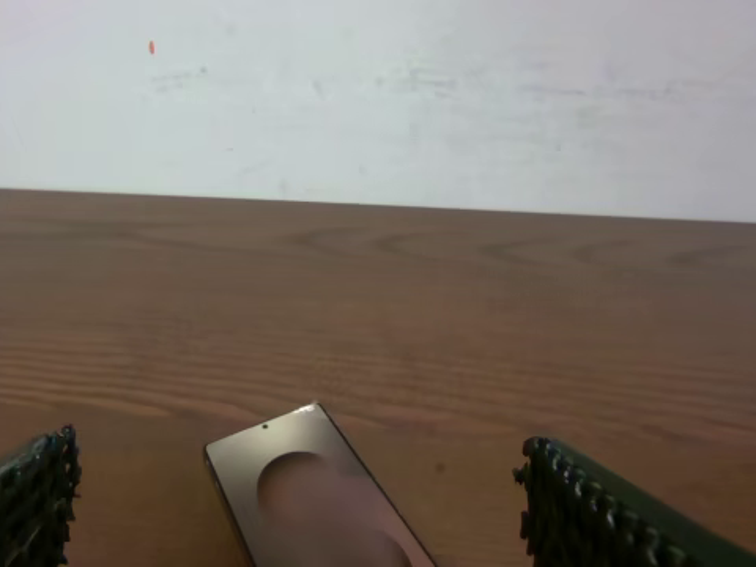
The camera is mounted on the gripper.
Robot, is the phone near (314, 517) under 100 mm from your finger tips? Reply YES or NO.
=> NO
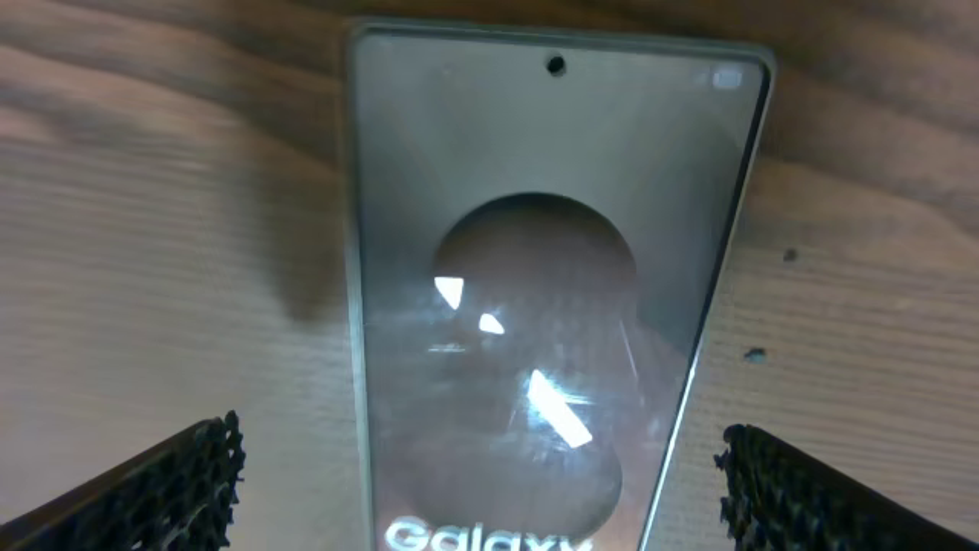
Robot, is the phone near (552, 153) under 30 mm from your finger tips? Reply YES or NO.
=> NO
